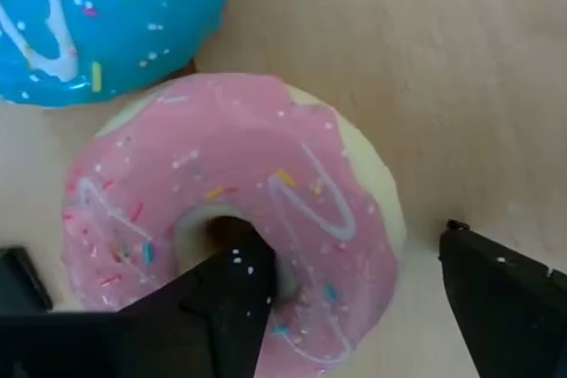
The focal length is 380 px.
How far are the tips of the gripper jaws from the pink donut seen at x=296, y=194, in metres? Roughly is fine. 0.04 m.
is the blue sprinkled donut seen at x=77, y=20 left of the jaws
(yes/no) Yes.
